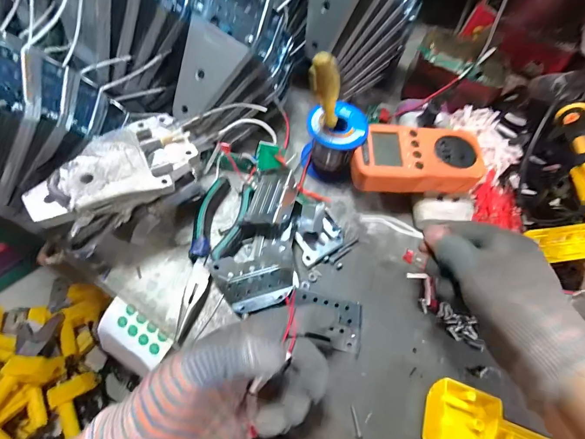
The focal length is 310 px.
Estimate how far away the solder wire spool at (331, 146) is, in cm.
34.8
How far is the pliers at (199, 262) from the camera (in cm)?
30.0
